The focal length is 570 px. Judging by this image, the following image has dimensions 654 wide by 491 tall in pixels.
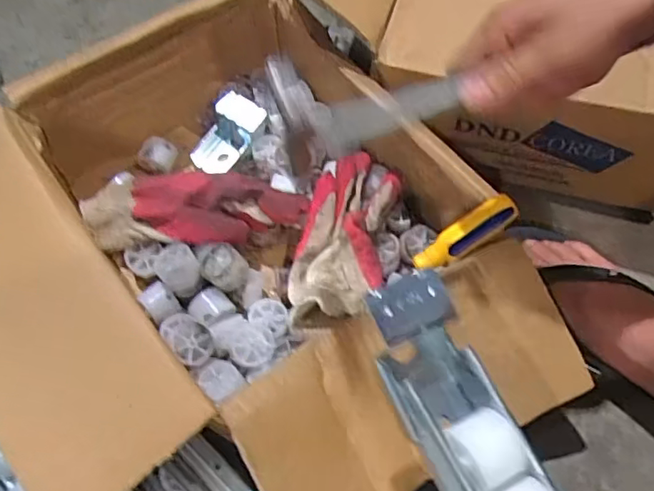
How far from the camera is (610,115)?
0.468m

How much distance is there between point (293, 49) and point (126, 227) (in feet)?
0.817

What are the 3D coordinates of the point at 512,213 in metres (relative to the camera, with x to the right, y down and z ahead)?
(0.138, -0.024, 0.425)

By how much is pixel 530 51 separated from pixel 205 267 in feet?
1.045

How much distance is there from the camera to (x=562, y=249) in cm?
52.9

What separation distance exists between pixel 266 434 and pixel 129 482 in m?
0.092

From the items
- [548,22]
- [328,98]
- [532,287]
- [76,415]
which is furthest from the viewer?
[328,98]

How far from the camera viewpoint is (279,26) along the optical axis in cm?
58.9

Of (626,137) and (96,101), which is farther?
(96,101)

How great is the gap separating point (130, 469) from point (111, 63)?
0.357 meters

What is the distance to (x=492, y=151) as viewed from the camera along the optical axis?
0.545 metres

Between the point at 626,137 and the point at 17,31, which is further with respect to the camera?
the point at 17,31

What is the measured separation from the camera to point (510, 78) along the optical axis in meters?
0.325

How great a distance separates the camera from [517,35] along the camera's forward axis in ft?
1.054

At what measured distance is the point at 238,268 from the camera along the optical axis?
19.69 inches

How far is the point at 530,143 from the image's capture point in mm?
518

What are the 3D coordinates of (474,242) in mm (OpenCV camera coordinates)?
(111, -2, 432)

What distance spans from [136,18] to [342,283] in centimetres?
49.0

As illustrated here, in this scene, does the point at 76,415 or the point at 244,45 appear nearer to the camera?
the point at 76,415

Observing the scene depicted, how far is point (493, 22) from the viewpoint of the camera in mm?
329

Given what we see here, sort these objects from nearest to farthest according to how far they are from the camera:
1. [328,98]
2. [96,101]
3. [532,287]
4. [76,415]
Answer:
1. [76,415]
2. [532,287]
3. [96,101]
4. [328,98]

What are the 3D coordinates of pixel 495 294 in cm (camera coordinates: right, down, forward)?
(12.8, 3.7, 43.4)

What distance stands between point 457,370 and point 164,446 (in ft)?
0.627
